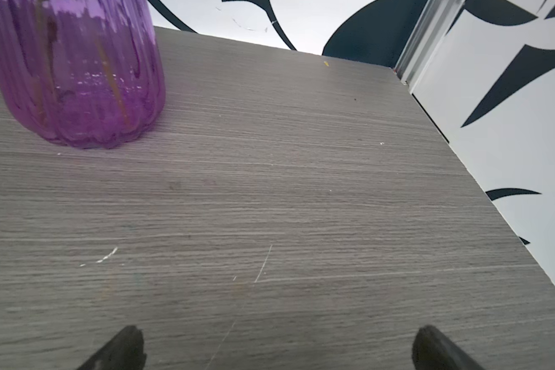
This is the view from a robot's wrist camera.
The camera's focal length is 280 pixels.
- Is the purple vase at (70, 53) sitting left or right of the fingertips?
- From what I can see, left.
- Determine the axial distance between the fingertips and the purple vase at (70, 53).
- Approximately 5 inches.
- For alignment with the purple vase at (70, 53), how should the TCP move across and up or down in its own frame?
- You'd move 5 inches left and 3 inches up.
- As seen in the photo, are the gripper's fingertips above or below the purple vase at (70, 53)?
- In the photo, the gripper's fingertips are below the purple vase at (70, 53).
